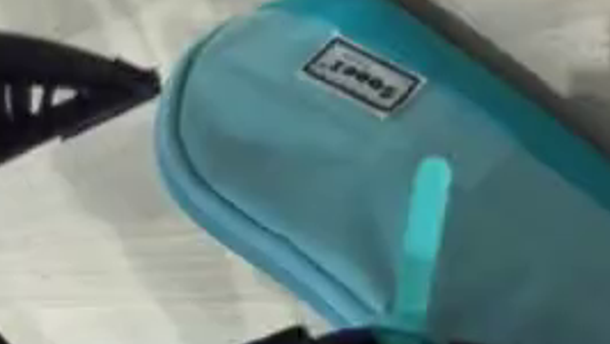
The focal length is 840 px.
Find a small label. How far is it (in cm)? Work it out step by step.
Position in the image: (372, 81)
Edge pixels: (317, 55), (408, 100)
Size in the image = √((408 - 317)² + (100 - 55)²) = 102 px
True size ≈ 3.2 cm
Distance from the camera = focal length · true size / size in the image = 840 · 3.2 / 102 = 26.4 cm
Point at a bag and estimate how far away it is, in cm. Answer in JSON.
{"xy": [322, 95], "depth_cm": 25.5}
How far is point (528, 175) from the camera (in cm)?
24.2
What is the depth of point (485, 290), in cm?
22.7
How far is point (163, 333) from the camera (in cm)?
45.1
